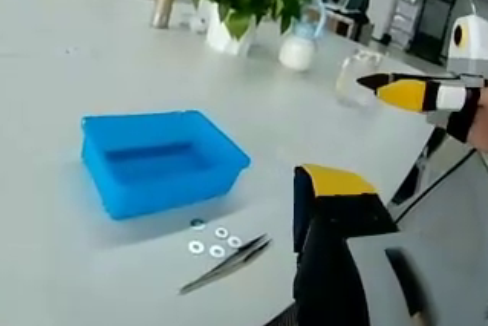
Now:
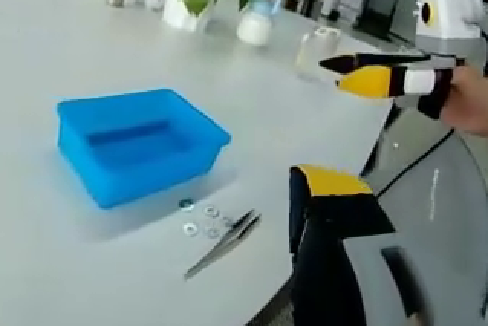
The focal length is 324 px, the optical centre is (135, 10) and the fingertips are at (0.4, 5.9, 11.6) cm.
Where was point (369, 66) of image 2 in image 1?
[404, 80]
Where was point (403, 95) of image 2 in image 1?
[435, 110]
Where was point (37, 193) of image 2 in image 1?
[54, 201]
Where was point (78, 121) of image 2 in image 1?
[100, 137]
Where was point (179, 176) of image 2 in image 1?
[195, 196]
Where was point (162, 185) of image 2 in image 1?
[177, 203]
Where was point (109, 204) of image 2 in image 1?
[121, 216]
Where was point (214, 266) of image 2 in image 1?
[214, 285]
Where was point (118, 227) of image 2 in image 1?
[128, 239]
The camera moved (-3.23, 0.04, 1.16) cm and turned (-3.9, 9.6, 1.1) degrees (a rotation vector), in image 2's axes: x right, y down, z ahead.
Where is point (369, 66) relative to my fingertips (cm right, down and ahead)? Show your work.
In image 1: (404, 80)
Lens distortion: too large to triangulate
Depth by eye ≈ 24.0 cm
Right of the camera ≈ 21.6 cm
Down from the camera ≈ 5.2 cm
From the fingertips = (right, down, depth) − fingertips = (21.6, 5.2, 24.0) − (0.4, 5.9, 11.6) = (21.2, -0.7, 12.4) cm
Would the fingertips close on that exact spot? no
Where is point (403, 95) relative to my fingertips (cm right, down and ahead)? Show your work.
In image 1: (435, 110)
Lens distortion: too large to triangulate
Depth by eye ≈ 21.5 cm
Right of the camera ≈ 24.6 cm
Down from the camera ≈ 7.9 cm
From the fingertips = (right, down, depth) − fingertips = (24.6, 7.9, 21.5) − (0.4, 5.9, 11.6) = (24.2, 2.0, 9.9) cm
Would the fingertips close on that exact spot? no
